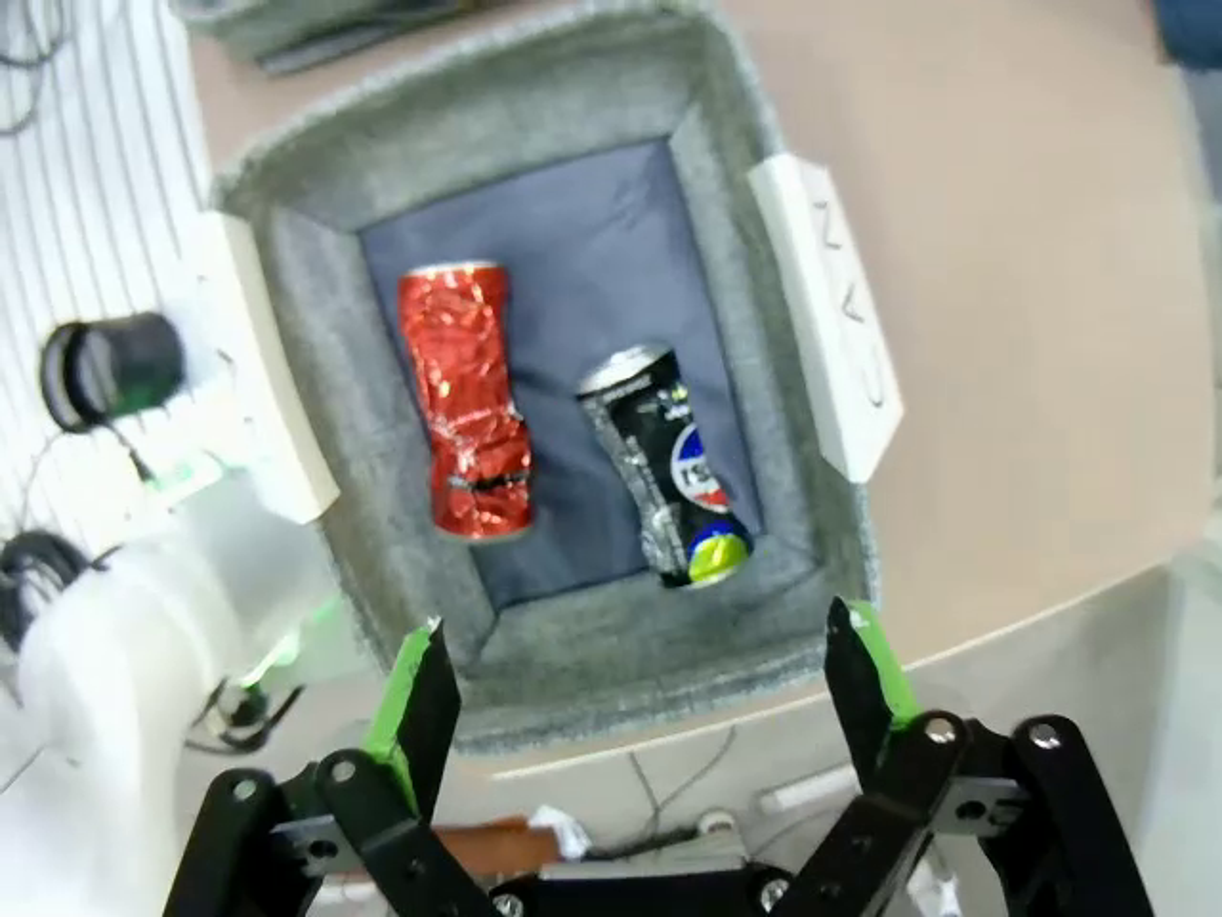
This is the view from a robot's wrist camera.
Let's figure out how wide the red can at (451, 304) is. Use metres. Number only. 0.040
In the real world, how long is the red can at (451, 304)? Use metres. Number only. 0.123
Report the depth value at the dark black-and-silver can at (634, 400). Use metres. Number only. 0.303
